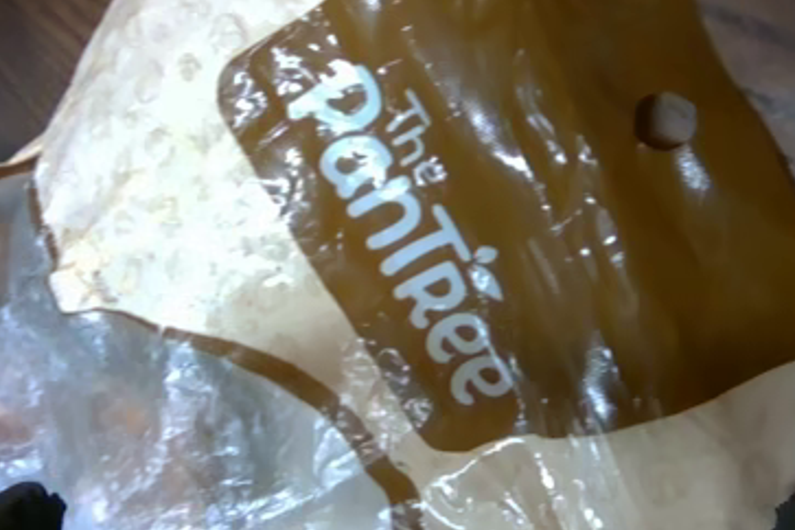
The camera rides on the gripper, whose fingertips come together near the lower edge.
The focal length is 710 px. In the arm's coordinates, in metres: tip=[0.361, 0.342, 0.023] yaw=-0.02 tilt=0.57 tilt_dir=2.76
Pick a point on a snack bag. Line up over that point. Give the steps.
Snack bag: pixel (386, 309)
Where the gripper would land: (474, 487)
Offset right in the picture ≈ -0.012 m
Offset up in the picture ≈ 0.027 m
Picture right, in the arm's axes = (cos(yaw), sin(yaw)) = (cos(-0.02), sin(-0.02)) = (1.000, -0.020)
Picture up, in the arm's axes = (-sin(yaw), cos(yaw)) = (0.020, 1.000)
Move = offset right × picture right + offset up × picture up = -0.012 × (1.000, -0.020) + 0.027 × (0.020, 1.000) = (-0.011, 0.027) m
Goal = tip + move = (0.361, 0.342) + (-0.011, 0.027) = (0.350, 0.369) m
Length of the move = √((-0.011)² + 0.027²) = 0.029 m
Lined up before moving (within 0.02 m)? 0.029 ≥ 0.02, so no
